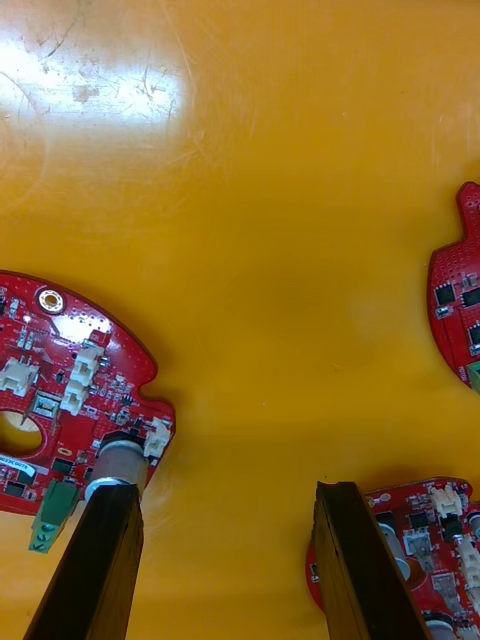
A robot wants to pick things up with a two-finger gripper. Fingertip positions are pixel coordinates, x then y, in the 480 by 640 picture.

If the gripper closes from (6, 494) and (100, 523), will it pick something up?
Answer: Yes

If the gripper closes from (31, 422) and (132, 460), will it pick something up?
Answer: No

